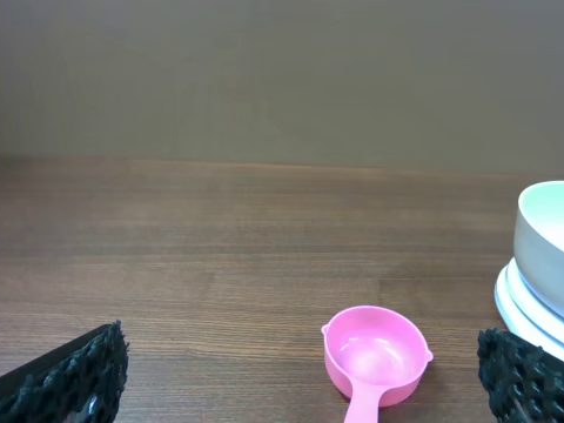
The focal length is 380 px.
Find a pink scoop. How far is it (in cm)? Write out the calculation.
Pixel: (377, 354)
Endpoints: (330, 376), (425, 342)
Size in the image = √((425 − 330)² + (376 − 342)²) = 101 px
Real size ≈ 7.3 cm
Depth = focal length × real size / size in the image = 380 × 7.3 / 101 = 27.5 cm
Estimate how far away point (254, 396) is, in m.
0.265
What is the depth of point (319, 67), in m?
0.545
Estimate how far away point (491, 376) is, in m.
0.096
